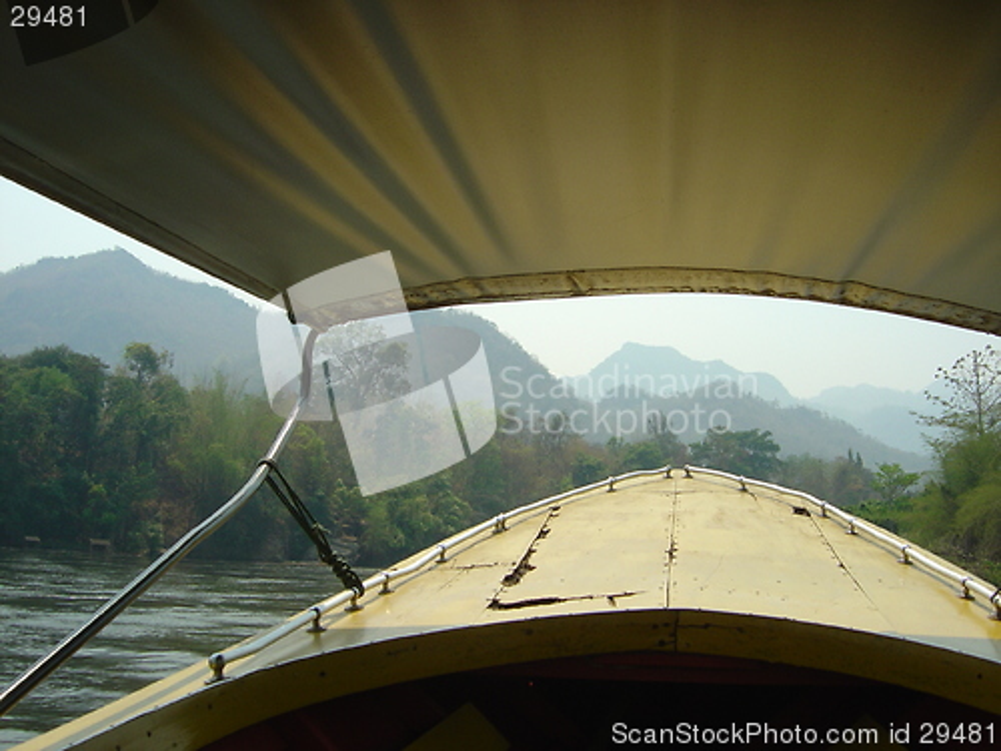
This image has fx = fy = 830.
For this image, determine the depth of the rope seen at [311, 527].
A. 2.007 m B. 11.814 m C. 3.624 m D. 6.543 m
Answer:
A.
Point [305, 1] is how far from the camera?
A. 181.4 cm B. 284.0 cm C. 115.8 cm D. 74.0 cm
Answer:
A.
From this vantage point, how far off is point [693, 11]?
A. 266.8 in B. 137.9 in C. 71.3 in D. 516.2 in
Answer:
C.
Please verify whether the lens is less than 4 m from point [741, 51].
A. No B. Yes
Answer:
B.
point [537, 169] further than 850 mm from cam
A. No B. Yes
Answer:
B.
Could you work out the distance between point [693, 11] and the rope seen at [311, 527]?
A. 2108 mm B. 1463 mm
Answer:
B.
